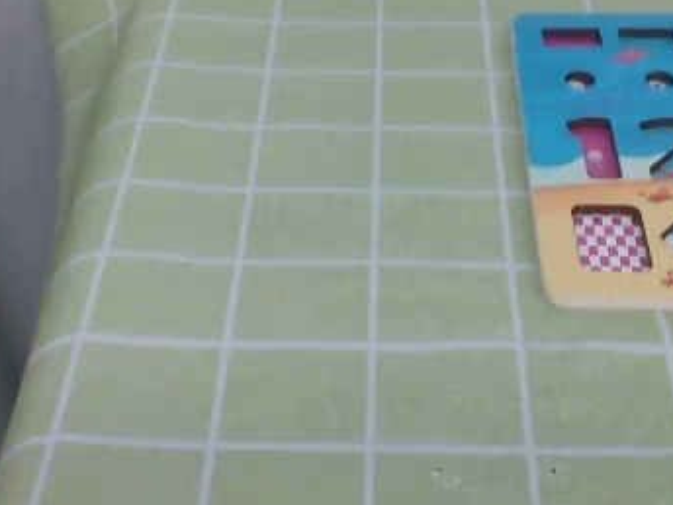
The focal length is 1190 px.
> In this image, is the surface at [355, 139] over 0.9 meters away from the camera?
no
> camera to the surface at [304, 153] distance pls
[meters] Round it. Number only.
0.47
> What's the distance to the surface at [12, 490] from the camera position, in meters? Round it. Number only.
0.36
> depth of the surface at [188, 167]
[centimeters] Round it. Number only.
47
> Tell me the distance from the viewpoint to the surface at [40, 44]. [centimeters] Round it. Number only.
66
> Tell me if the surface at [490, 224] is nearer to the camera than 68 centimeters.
yes
